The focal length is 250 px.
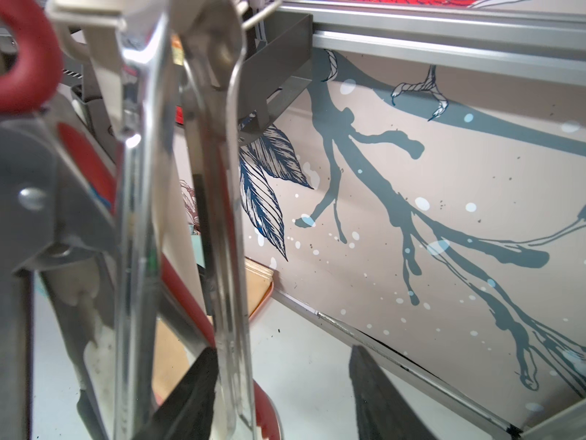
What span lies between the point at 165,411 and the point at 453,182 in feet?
1.12

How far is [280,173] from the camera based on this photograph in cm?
43.4

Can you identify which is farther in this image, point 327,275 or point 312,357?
point 327,275

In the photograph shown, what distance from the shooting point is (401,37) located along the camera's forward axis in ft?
0.70

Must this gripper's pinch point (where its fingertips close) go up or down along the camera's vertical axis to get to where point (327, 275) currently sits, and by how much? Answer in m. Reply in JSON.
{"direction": "down", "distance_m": 0.049}

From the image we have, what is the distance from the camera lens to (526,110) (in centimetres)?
24.0

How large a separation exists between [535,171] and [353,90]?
0.21 meters

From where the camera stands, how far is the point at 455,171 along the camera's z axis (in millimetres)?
298

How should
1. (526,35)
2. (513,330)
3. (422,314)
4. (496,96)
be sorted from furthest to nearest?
(422,314), (513,330), (496,96), (526,35)

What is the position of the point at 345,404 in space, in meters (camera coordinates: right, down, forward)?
(0.074, 0.246, 0.361)

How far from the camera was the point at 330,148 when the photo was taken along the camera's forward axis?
366 millimetres

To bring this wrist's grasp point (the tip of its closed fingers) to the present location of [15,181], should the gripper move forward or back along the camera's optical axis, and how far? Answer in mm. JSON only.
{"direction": "back", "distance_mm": 50}

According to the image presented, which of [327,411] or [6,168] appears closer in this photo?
[6,168]

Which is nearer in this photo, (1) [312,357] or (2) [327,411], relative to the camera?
(2) [327,411]

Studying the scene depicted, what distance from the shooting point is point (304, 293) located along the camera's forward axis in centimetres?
50.1

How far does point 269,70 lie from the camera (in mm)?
200

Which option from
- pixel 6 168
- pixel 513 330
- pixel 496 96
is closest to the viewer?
pixel 6 168

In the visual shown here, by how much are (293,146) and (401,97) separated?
0.17 metres

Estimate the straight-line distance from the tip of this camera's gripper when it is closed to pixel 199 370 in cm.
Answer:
3.1

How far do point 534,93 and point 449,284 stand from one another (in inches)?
9.35

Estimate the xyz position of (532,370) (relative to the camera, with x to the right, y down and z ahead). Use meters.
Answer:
(0.331, 0.194, 0.360)

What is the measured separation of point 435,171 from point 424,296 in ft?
0.63

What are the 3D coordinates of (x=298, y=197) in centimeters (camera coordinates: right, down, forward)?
(0.8, -3.7, 43.8)

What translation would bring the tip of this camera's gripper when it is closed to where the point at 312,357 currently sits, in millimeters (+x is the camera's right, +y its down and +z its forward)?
(34, 158, 310)

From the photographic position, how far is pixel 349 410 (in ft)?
1.17

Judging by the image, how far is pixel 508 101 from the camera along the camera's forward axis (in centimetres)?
24.3

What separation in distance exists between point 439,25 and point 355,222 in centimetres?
25.4
